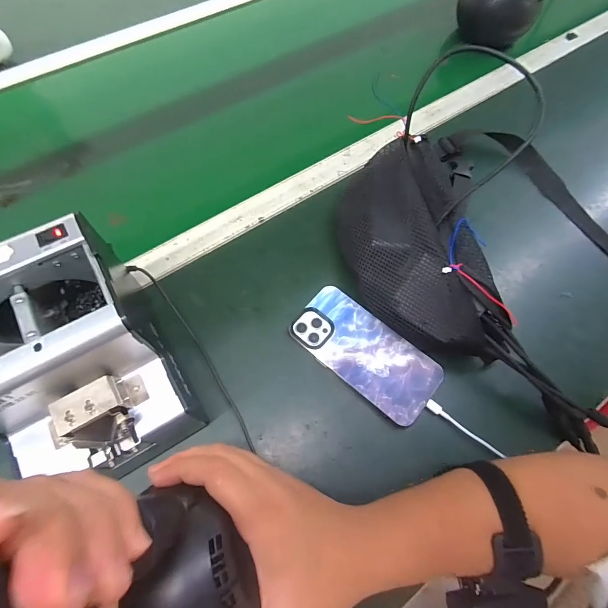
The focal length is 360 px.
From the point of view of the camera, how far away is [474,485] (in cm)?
27.7

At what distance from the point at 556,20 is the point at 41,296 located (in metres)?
1.706

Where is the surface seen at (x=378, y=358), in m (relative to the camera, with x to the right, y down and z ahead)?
(0.079, 0.058, 0.377)

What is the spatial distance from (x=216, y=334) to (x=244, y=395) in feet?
0.236

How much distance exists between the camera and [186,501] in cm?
22.6

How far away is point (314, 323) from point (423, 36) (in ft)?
1.944

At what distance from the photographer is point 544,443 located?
1.215ft

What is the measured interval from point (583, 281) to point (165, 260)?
0.513 meters

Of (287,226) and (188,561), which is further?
(287,226)

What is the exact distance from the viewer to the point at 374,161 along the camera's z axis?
0.450 meters

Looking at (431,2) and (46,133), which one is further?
(46,133)

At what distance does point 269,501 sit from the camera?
22.6 centimetres

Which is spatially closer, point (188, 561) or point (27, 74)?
point (188, 561)

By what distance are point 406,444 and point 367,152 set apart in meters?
0.389

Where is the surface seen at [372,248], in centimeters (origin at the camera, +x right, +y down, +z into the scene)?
(7.5, -6.1, 38.6)

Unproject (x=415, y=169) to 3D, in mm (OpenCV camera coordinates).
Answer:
(124, -150, 395)

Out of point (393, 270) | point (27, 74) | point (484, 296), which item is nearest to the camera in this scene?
point (484, 296)

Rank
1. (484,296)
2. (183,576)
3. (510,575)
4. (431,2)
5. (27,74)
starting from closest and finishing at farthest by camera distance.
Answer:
1. (183,576)
2. (510,575)
3. (484,296)
4. (27,74)
5. (431,2)

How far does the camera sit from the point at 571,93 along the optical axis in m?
0.744

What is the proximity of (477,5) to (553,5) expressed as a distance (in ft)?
3.112

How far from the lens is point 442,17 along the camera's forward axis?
643 mm

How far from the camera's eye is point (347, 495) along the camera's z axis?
1.096 ft

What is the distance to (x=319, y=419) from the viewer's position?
0.358 metres
